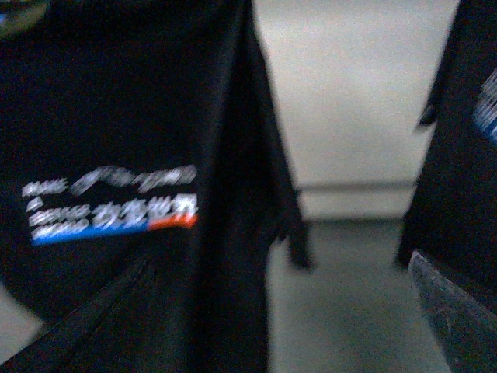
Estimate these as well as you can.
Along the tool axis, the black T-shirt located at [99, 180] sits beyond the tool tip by 23 centimeters.
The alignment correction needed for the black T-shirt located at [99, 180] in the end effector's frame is 18 centimeters to the left and 10 centimeters down.
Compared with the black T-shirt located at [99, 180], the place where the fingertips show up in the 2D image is lower.
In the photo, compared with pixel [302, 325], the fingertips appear higher.
